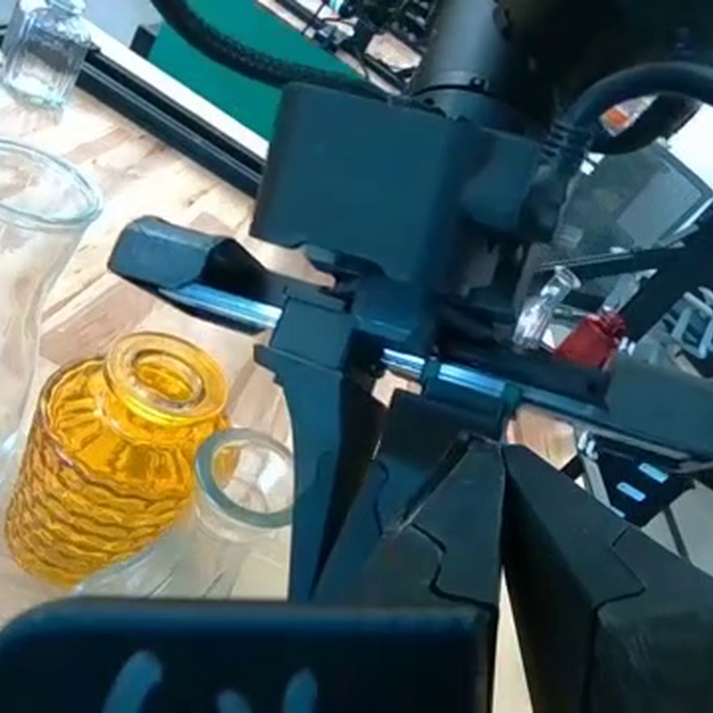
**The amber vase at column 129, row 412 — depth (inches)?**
It's roughly 8.9 inches from the lens.

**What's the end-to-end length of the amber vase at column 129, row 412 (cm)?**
around 11.1 centimetres

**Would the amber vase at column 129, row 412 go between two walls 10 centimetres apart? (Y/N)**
Y

